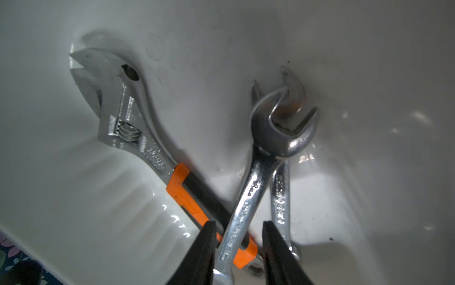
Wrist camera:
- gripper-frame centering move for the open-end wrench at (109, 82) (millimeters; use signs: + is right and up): [-66, 76]
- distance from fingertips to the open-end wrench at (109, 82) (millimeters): 104
